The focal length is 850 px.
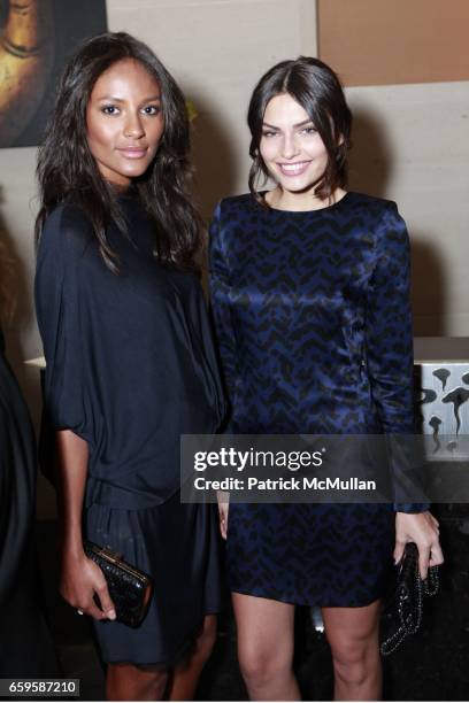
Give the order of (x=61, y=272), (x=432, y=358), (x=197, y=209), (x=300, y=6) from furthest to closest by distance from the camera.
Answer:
(x=300, y=6), (x=432, y=358), (x=197, y=209), (x=61, y=272)

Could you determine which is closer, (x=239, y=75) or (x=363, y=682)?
(x=363, y=682)

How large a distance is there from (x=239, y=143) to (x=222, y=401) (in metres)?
2.02

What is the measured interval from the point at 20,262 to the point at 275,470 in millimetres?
2273

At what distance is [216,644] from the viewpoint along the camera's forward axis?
8.64ft

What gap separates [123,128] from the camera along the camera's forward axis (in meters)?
1.66

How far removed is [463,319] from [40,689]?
2.67 m

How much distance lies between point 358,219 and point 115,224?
490mm

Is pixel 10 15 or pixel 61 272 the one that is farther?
pixel 10 15

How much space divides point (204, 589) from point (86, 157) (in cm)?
96

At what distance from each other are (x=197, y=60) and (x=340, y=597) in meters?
2.45

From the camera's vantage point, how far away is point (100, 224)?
1629mm

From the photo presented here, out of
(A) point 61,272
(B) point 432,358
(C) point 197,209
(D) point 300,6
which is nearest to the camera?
(A) point 61,272

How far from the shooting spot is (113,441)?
167 cm

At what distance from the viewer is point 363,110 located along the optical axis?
3549mm

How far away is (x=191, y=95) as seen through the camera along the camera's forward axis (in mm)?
3533

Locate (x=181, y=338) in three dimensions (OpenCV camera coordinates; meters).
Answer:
(-0.11, -0.03, 1.73)

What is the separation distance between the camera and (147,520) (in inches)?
66.2

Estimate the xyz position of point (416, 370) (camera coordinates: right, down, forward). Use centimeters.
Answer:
(53, 5, 245)

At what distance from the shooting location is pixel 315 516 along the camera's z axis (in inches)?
71.3

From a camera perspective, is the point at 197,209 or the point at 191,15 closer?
the point at 197,209

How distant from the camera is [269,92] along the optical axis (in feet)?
5.62

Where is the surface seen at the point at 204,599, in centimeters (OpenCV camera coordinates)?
(-7, 55, 187)
